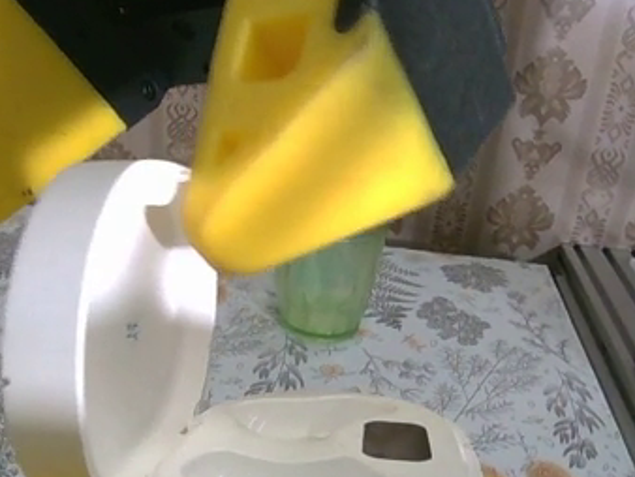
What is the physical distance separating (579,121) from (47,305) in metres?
0.71

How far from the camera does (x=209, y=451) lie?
0.272ft

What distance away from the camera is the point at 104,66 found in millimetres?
186

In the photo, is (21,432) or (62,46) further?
(62,46)

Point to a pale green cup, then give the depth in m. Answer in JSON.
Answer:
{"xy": [335, 284], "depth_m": 0.528}

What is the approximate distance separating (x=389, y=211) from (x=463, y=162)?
0.02 metres

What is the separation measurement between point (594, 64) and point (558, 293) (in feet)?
0.71

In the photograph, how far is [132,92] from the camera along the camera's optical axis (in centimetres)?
19.5

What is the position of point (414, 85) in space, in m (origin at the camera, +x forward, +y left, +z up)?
(0.103, -0.013, 0.021)

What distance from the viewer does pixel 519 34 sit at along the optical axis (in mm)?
682

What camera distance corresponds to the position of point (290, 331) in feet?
1.82

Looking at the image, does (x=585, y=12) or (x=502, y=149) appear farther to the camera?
(x=502, y=149)

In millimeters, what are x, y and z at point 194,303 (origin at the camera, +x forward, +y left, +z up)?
(106, 18, -9)

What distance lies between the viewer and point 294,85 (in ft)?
0.32

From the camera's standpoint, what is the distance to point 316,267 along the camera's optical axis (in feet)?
1.71

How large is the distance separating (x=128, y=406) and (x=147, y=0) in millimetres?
130

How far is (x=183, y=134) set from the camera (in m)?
0.75

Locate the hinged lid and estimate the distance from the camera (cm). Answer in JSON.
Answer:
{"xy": [100, 331], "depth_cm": 7.5}

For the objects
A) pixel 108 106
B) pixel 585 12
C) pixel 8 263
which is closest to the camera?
pixel 108 106
